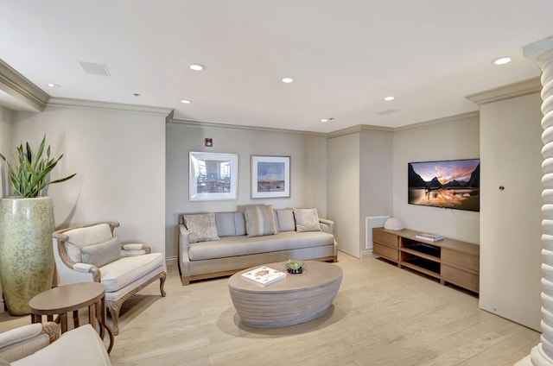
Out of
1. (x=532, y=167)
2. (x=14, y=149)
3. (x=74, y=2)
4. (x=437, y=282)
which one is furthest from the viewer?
(x=437, y=282)

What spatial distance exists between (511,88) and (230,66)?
275cm

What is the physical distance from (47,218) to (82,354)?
80.9 inches

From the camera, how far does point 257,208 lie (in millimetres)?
4645

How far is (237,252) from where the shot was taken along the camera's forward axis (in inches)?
154

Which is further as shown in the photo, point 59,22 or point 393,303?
point 393,303

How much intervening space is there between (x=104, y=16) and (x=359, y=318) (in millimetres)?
3295

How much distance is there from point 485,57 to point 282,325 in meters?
2.92

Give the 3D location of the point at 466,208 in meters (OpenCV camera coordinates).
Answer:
(2.74, 0.37, 3.85)

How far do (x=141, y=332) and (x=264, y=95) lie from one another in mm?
2738

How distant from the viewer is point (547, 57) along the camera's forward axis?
188 centimetres

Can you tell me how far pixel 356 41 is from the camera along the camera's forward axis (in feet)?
6.11

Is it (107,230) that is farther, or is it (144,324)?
(107,230)

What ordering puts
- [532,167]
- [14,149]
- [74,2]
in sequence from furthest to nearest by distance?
[14,149] → [532,167] → [74,2]

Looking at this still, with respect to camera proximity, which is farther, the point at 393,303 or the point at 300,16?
the point at 393,303

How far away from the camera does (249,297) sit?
2.49 m

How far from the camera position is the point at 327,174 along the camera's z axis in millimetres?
5699

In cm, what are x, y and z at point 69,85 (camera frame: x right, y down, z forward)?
(-220, -103, 283)

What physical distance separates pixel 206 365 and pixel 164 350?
442 mm

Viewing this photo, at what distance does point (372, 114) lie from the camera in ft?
13.0

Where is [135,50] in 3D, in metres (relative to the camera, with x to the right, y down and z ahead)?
(-1.06, -1.00, 2.01)

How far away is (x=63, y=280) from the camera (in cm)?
265

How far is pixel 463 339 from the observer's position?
2.44 m
